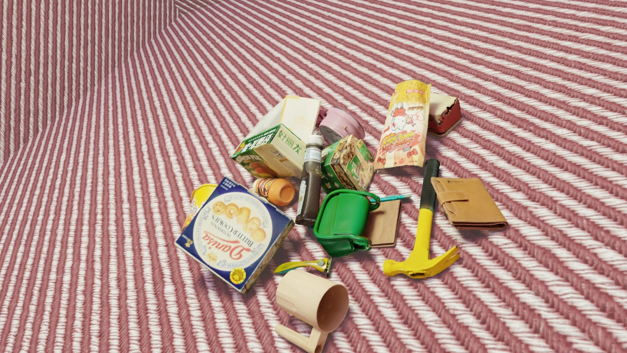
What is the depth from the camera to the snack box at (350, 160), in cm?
103.8
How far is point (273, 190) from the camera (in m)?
1.087
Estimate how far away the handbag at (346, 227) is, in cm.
89.8
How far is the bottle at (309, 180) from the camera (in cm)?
96.7
